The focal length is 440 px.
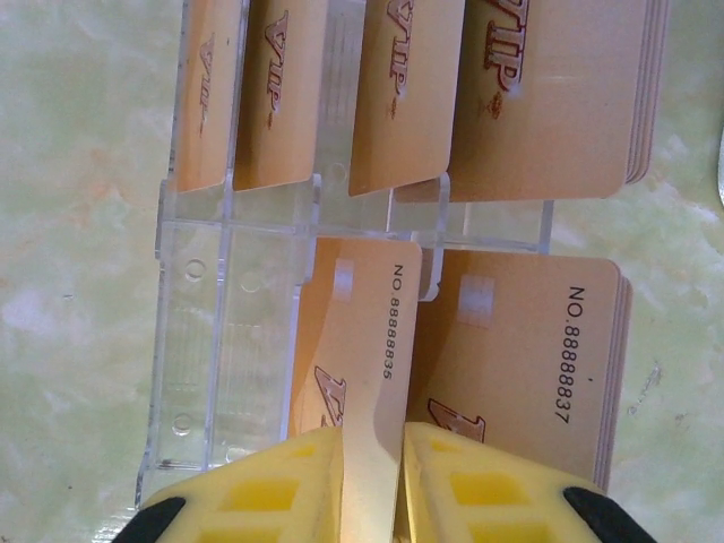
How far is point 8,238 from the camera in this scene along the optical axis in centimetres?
16.6

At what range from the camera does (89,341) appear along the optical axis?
6.73 inches

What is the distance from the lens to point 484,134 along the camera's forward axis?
94 millimetres

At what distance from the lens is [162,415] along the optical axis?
17.6cm

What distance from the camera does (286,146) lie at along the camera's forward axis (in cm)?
11.9

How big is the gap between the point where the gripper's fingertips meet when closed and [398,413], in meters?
0.009

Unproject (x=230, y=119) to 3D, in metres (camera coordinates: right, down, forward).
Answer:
(-0.039, -0.044, 0.126)

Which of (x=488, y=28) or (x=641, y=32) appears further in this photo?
(x=488, y=28)

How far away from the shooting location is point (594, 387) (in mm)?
75

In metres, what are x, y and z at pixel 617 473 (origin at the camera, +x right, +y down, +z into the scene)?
(0.117, 0.093, 0.202)

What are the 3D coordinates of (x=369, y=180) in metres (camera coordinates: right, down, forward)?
(0.001, -0.024, 0.117)

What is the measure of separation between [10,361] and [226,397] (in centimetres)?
8.3

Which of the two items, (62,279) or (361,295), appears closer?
(361,295)

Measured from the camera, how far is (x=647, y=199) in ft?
0.646

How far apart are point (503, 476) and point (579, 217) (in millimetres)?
154

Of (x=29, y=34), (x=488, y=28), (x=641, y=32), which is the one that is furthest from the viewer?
(x=29, y=34)

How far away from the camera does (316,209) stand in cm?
17.6

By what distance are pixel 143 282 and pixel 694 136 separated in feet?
0.810

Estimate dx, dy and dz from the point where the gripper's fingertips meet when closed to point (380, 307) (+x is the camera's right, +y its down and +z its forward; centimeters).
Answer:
(0.2, -2.9, 0.6)

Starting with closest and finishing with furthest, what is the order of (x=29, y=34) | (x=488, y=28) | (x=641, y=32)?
(x=641, y=32), (x=488, y=28), (x=29, y=34)

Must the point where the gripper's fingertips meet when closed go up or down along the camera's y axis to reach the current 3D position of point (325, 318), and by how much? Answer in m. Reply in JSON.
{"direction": "up", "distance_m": 0.024}

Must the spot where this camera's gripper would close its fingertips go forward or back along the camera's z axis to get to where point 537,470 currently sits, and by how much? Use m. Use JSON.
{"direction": "back", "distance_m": 0.024}

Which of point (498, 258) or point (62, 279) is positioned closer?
point (498, 258)

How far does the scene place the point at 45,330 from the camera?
16.9cm

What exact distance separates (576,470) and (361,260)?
0.061 m

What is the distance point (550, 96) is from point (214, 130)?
0.098 m

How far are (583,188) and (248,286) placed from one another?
13.3 centimetres
